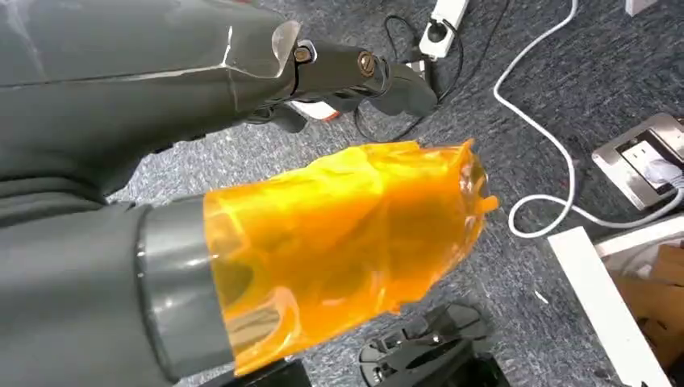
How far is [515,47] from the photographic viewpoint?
598mm

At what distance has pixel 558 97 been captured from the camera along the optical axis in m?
0.556

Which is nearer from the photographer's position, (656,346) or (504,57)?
(656,346)

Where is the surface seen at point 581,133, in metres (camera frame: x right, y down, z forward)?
(0.365, -0.097, 0.533)

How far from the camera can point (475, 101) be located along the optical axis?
608 millimetres

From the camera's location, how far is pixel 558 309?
0.510 m

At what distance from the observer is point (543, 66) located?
0.574 meters

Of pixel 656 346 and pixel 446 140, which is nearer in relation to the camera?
pixel 656 346

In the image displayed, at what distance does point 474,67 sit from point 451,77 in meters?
0.044

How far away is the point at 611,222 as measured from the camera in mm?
492

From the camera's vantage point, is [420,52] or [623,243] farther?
[420,52]

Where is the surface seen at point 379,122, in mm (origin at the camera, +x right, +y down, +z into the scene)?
(61, -143, 675)

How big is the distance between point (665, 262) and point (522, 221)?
181 millimetres

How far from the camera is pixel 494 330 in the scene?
21.20 inches

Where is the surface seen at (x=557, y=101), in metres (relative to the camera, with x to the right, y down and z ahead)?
(0.340, -0.153, 0.556)

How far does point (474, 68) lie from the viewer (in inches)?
24.35

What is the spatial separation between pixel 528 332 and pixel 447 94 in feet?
1.370

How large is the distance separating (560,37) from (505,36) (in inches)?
3.38

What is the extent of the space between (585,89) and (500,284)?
0.338 meters

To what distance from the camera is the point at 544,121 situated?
21.95 inches

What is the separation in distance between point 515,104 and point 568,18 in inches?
6.60
